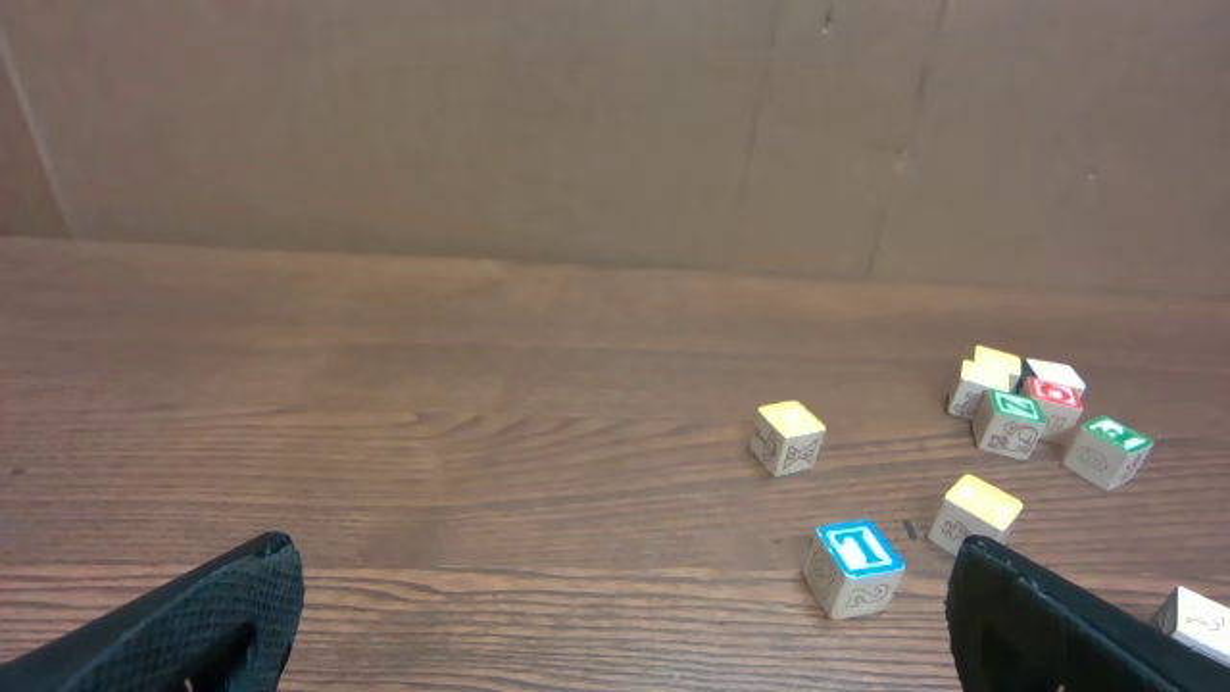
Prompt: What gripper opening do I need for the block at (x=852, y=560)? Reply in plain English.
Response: Somewhere near 0.041 meters.

